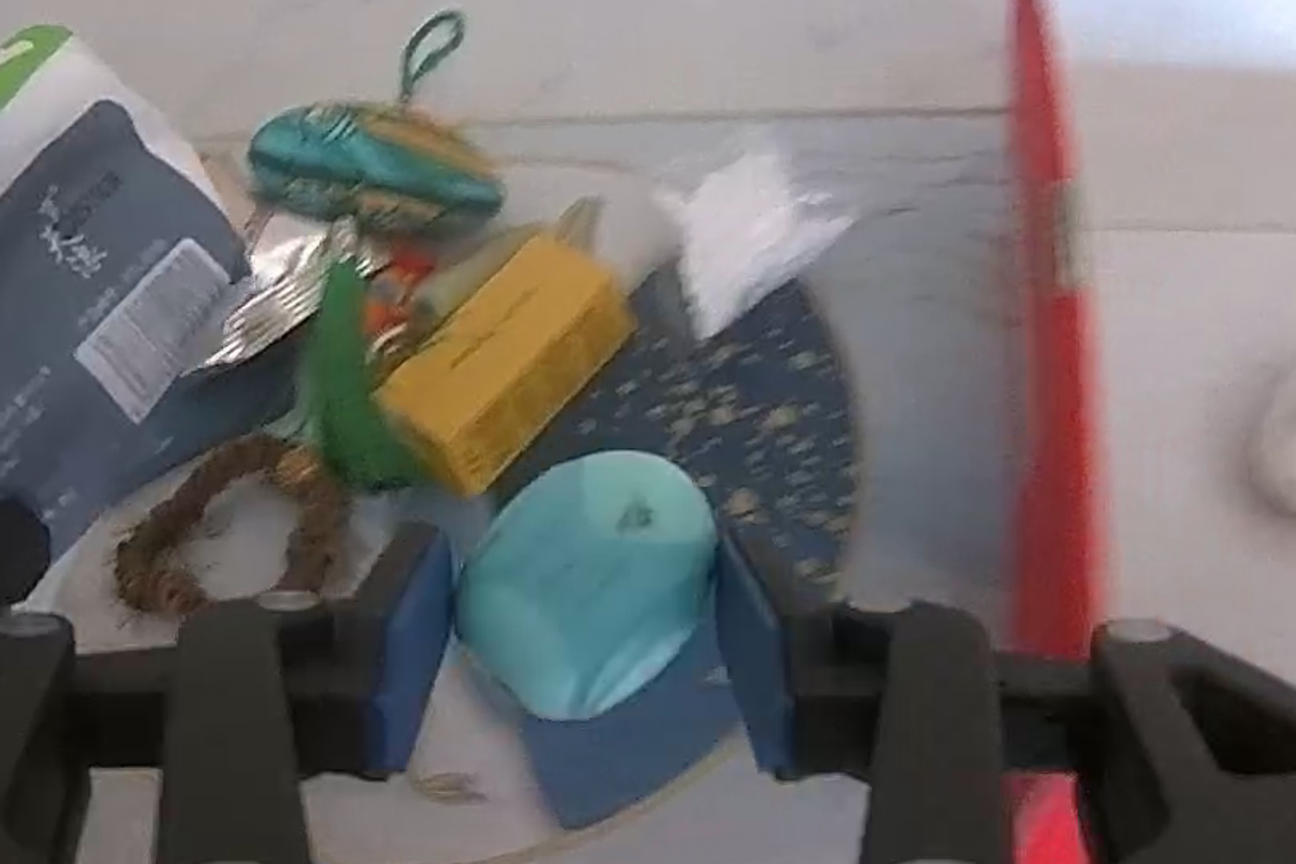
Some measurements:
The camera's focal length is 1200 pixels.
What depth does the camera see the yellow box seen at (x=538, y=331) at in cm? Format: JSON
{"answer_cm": 33.3}

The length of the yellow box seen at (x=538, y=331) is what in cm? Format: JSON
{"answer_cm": 7.5}

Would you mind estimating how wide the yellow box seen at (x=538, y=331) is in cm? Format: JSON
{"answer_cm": 4.1}

